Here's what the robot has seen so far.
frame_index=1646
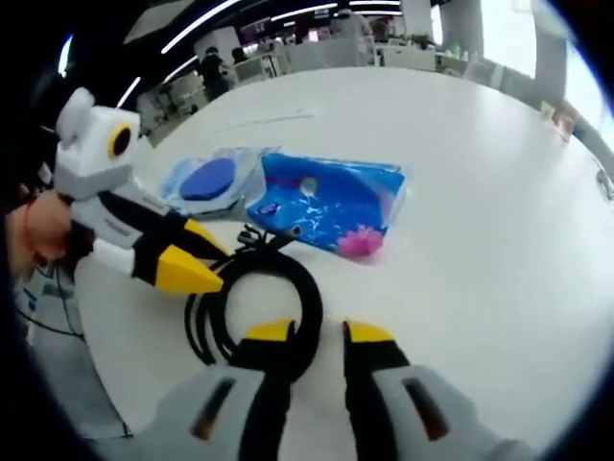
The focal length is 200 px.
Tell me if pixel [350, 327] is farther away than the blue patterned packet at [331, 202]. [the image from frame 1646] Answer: No
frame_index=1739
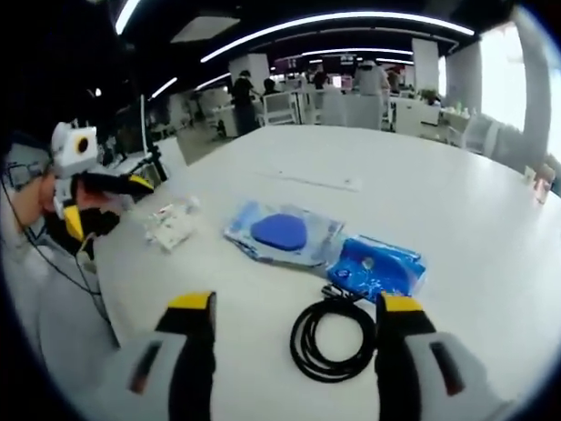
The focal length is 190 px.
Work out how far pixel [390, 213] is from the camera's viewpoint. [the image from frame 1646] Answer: 14.8 cm
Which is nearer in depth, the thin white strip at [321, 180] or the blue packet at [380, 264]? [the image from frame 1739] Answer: The blue packet
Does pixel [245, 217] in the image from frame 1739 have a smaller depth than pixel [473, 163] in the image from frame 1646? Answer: No
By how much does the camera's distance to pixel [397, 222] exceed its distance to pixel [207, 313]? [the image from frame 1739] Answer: 24.3 cm
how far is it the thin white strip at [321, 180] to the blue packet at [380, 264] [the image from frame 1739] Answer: 29.7 cm
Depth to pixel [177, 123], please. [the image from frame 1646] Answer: 366.4 cm
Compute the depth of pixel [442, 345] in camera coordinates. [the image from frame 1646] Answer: 10.0 cm
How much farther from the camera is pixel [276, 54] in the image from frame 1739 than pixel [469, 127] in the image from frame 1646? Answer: 419.2 cm
